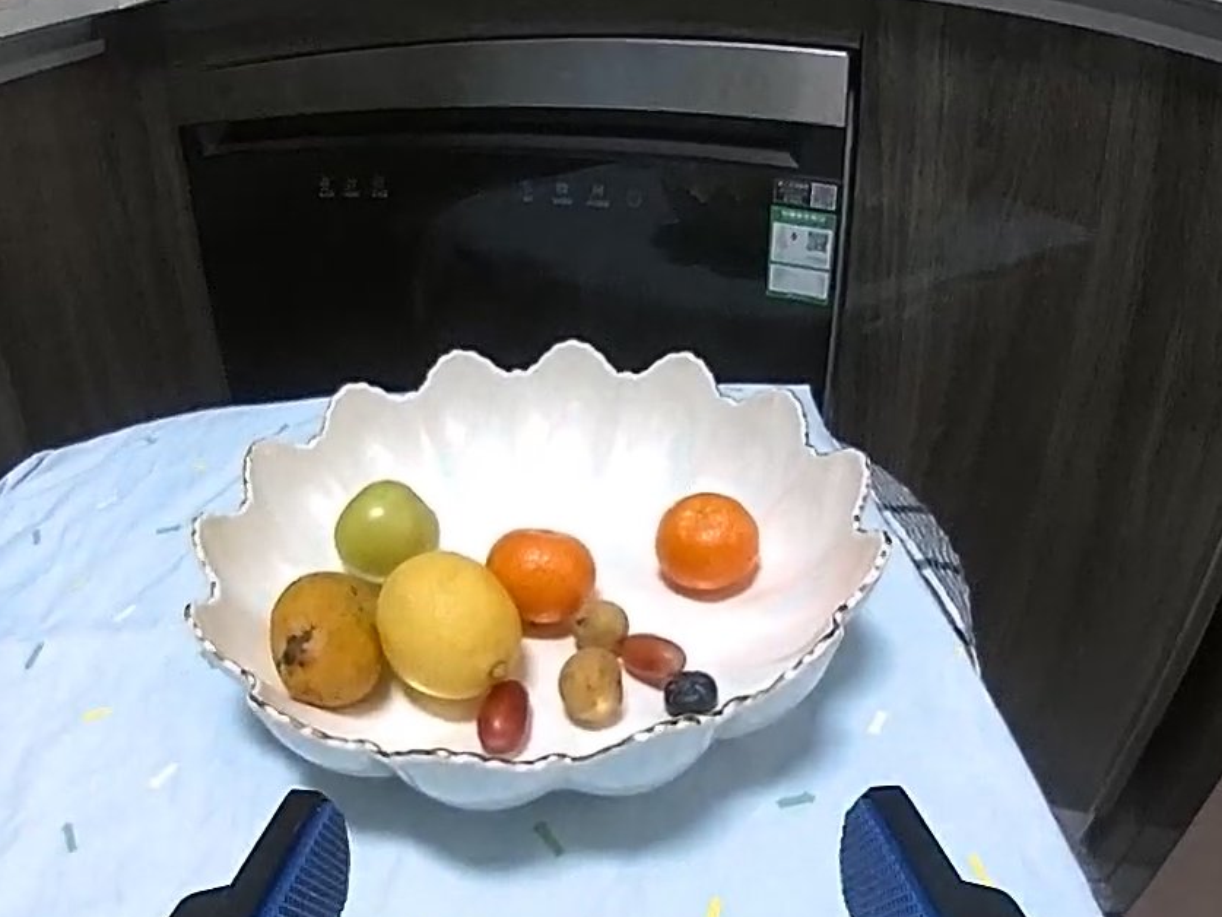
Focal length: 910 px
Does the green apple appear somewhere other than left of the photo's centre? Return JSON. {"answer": "no"}
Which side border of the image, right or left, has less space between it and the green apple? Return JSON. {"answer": "left"}
